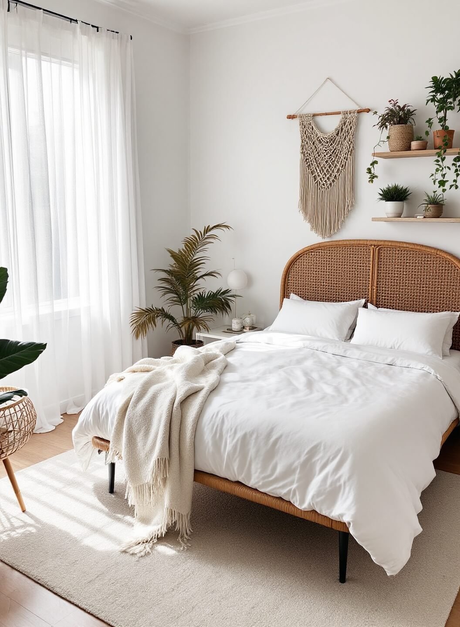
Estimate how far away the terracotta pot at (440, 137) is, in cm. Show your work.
Edges: (433, 136), (453, 136)
Actual size ≈ 13.2 cm
Size in pixels = 453 - 433 = 20 px
Focal length ≈ 570 px
Depth = focal length · actual size / size in pixels = 570 · 13.2 / 20 = 376.2 cm
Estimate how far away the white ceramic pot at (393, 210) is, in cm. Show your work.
Edges: (384, 209), (404, 209)
Actual size ≈ 13.3 cm
Size in pixels = 404 - 384 = 20 px
Depth = focal length · actual size / size in pixels = 570 · 13.3 / 20 = 379.1 cm
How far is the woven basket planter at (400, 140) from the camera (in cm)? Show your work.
Edges: (400, 124), (400, 151)
Actual size ≈ 18.0 cm
Size in pixels = 151 - 124 = 27 px
Depth = focal length · actual size / size in pixels = 570 · 18.0 / 27 = 380.0 cm
